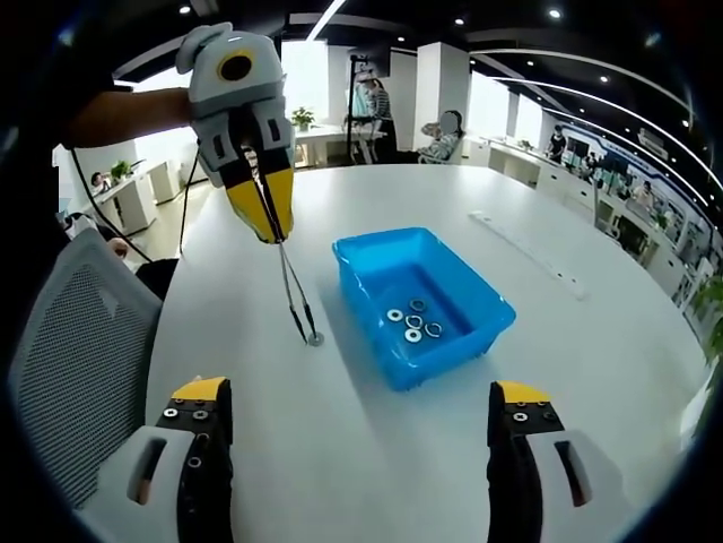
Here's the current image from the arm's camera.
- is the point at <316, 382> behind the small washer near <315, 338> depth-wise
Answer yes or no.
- No
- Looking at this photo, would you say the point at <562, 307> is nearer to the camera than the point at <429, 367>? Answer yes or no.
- No
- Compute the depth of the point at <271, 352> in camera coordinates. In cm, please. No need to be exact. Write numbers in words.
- Twenty centimetres
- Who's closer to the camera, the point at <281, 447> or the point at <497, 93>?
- The point at <281, 447>
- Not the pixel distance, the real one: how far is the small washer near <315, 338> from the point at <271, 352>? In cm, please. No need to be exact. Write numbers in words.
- Four centimetres
